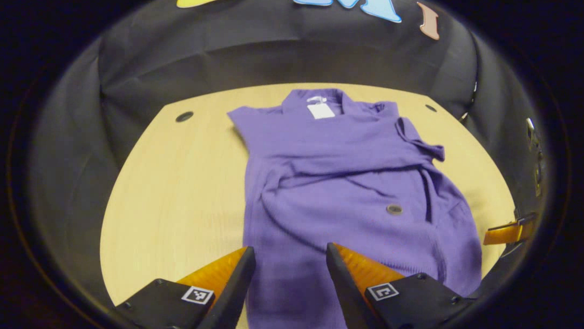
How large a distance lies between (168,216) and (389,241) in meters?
0.328

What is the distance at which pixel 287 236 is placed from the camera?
189 mm

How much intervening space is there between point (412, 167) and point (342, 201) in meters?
0.168

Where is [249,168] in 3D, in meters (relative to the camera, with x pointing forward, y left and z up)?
(0.253, 0.063, -0.007)

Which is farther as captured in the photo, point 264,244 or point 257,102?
point 257,102

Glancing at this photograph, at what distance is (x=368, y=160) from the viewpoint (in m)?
0.251

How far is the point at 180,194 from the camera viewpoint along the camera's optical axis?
25.3 centimetres

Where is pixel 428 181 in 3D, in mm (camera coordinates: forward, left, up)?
(225, -234, -29)

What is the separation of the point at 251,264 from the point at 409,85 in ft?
3.022

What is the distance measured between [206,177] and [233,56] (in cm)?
52.4

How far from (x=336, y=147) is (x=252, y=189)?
0.146 meters

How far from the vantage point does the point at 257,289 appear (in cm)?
14.0

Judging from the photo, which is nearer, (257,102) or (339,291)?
(339,291)

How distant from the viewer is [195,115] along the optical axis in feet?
1.541

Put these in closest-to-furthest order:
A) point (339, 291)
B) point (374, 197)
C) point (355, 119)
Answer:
point (339, 291) → point (374, 197) → point (355, 119)

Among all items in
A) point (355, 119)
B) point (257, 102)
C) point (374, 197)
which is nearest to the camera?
point (374, 197)

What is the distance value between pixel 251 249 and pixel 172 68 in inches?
30.25

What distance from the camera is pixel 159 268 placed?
6.03 inches

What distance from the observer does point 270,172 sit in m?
0.241

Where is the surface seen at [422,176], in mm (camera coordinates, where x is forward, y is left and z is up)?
(248, -237, -21)

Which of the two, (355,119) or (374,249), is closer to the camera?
(374,249)

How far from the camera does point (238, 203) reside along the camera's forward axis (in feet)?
0.786

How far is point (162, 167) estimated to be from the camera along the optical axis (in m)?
0.308
